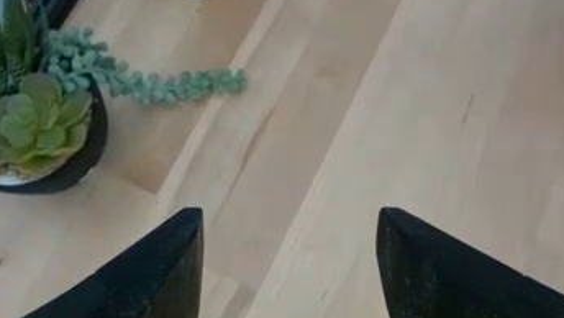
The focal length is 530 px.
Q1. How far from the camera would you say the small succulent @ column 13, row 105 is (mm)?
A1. 296 millimeters

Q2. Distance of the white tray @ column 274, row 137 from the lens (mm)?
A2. not in the image

